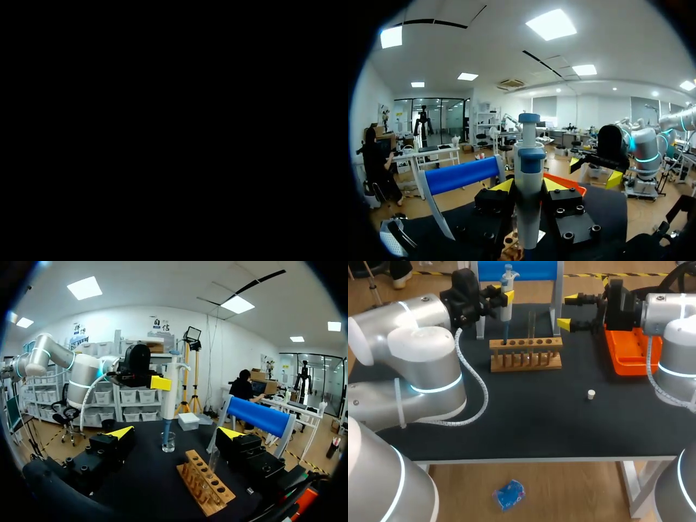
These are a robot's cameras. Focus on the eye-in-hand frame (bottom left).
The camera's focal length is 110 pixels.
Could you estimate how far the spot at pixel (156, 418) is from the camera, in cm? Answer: approximately 211.5 cm
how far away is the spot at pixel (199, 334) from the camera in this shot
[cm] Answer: approximately 181.4 cm
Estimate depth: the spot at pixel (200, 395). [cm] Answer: approximately 274.7 cm
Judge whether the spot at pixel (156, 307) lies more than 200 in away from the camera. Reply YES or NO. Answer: NO
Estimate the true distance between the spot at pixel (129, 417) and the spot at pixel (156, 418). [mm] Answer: approximately 518 mm
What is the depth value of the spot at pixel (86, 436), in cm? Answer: approximately 141.3 cm
